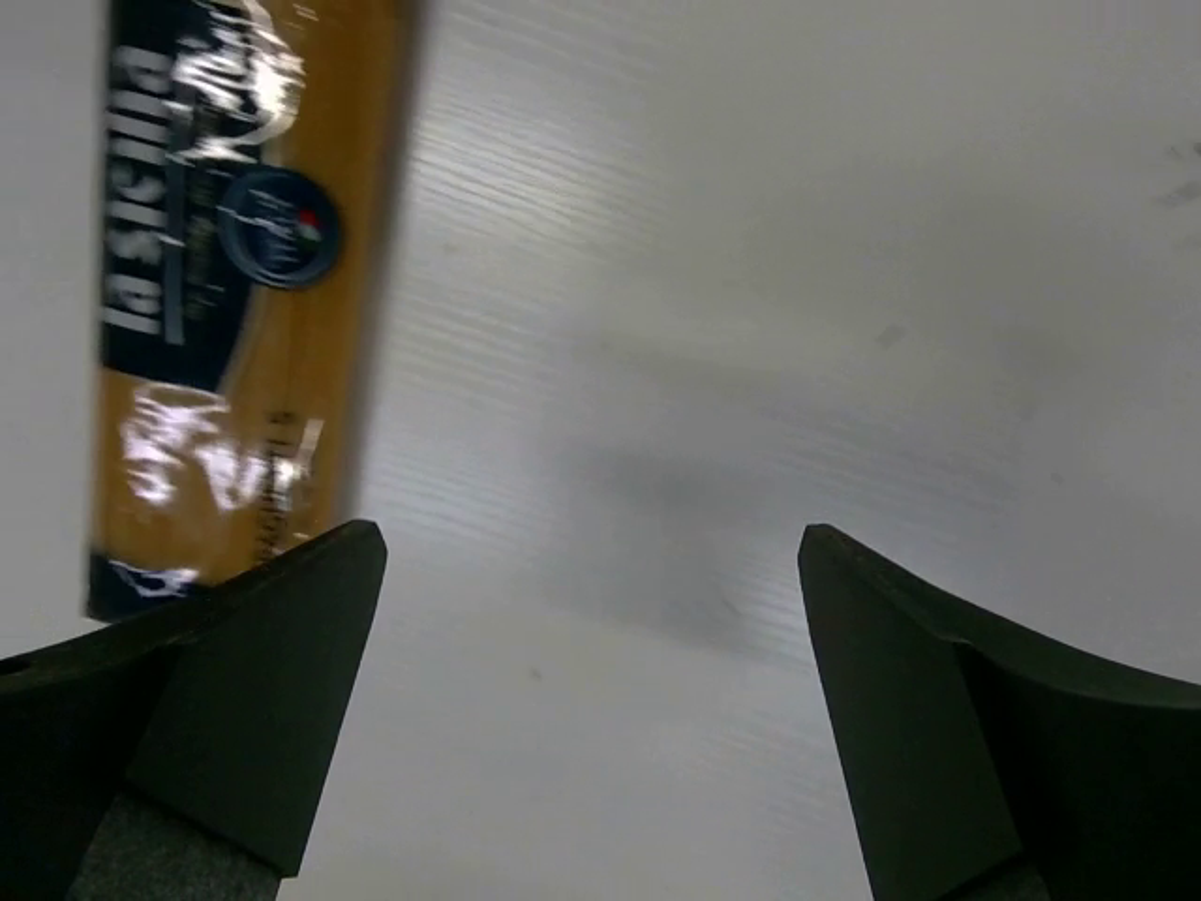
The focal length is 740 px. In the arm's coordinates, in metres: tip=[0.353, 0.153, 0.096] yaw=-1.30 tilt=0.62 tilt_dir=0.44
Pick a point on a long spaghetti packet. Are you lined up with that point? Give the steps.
Long spaghetti packet: at (248, 126)
Where the gripper would land if it went straight down: (631, 439)
Offset right in the picture ≈ -0.103 m
Offset up in the picture ≈ 0.090 m
Picture right, in the arm's axes = (cos(yaw), sin(yaw)) = (cos(-1.30), sin(-1.30)) = (0.267, -0.964)
Picture up, in the arm's axes = (-sin(yaw), cos(yaw)) = (0.964, 0.267)
Move = offset right * picture right + offset up * picture up = -0.103 * (0.267, -0.964) + 0.090 * (0.964, 0.267) = (0.059, 0.123) m
Goal = tip + move = (0.353, 0.153) + (0.059, 0.123) = (0.412, 0.276) m
Distance to move = sqrt(0.059^2 + 0.123^2) = 0.136 m
Lined up (within 0.02 m)? 0.136 >= 0.02, so no
